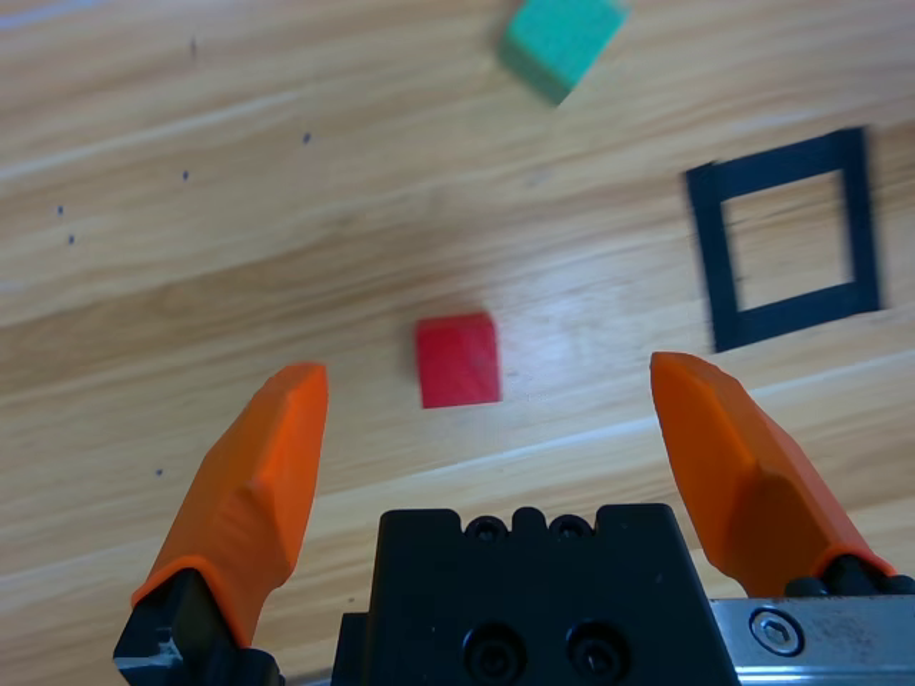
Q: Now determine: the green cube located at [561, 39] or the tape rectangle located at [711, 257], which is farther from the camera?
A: the tape rectangle
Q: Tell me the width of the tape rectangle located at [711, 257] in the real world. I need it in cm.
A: 9.9 centimetres
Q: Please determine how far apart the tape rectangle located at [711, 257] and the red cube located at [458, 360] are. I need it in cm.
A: 15.5 centimetres
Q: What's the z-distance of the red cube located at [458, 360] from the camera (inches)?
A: 10.8 inches
